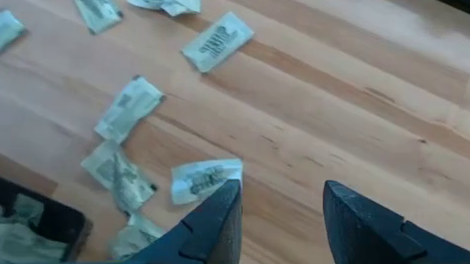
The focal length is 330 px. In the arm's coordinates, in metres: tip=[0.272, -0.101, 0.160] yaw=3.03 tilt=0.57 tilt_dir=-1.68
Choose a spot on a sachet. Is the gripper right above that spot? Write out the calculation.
Sachet: pixel (205, 178)
Spot straight below the gripper: (268, 201)
Offset right in the image ≈ -0.053 m
Offset up in the image ≈ 0.019 m
Image right, in the arm's axes = (cos(yaw), sin(yaw)) = (cos(3.03), sin(3.03)) = (-0.994, 0.111)
Image up, in the arm's axes = (-sin(yaw), cos(yaw)) = (-0.111, -0.994)
Move = offset right * image right + offset up * image up = -0.053 * (-0.994, 0.111) + 0.019 * (-0.111, -0.994) = (0.051, -0.025) m
Target = tip + move = (0.272, -0.101) + (0.051, -0.025) = (0.323, -0.126) m
Length of the move = sqrt(0.051^2 + (-0.025)^2) = 0.057 m
Lined up (within 0.02 m)? 0.057 >= 0.02, so no
